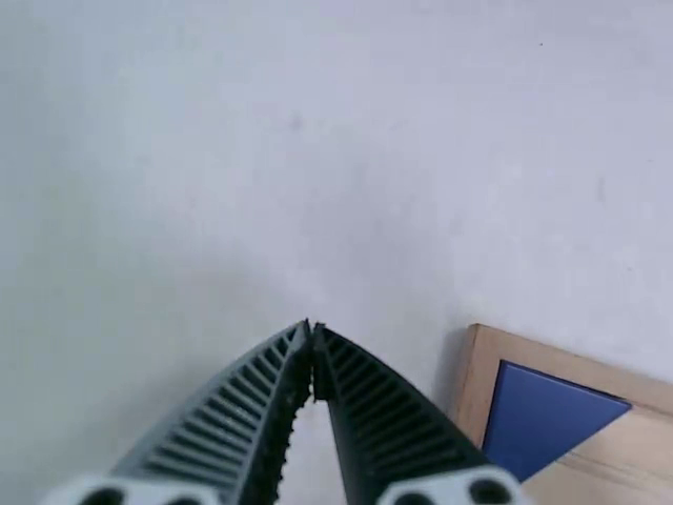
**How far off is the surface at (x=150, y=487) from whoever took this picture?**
The camera is 2.9 inches from the surface at (x=150, y=487).

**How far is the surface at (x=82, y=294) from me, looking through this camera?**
About 5.9 inches from the camera.

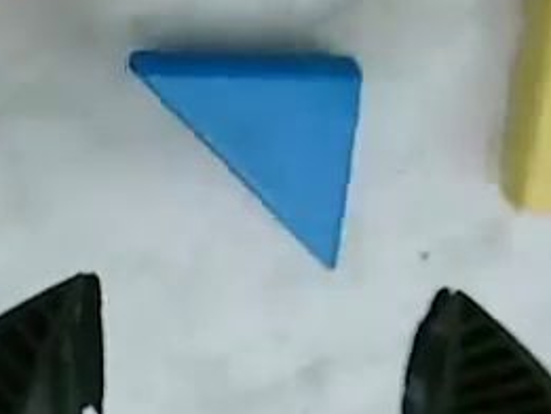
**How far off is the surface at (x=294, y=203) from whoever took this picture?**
The camera is 6.5 inches from the surface at (x=294, y=203).

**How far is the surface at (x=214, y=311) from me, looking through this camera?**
About 7.1 inches from the camera.

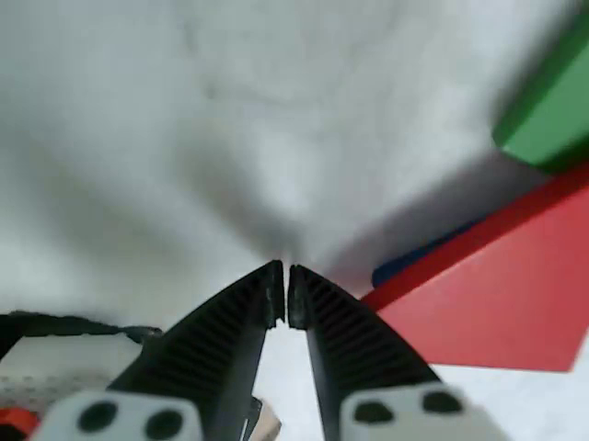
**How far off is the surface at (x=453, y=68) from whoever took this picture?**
The camera is 4.2 inches from the surface at (x=453, y=68).

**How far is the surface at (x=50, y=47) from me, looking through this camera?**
About 4.4 inches from the camera.

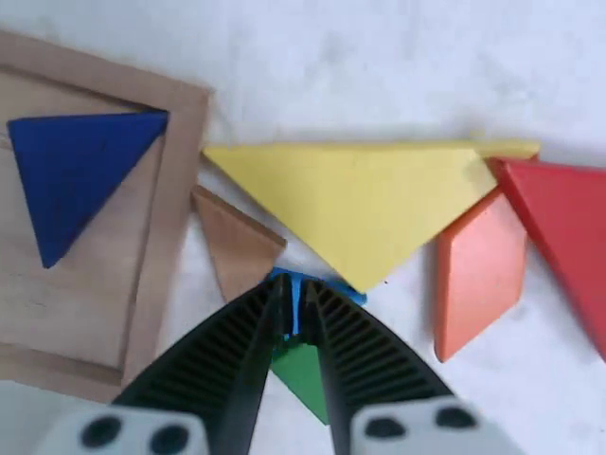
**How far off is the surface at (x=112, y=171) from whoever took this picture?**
The camera is 5.5 inches from the surface at (x=112, y=171).

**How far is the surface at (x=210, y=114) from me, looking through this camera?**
About 5.3 inches from the camera.

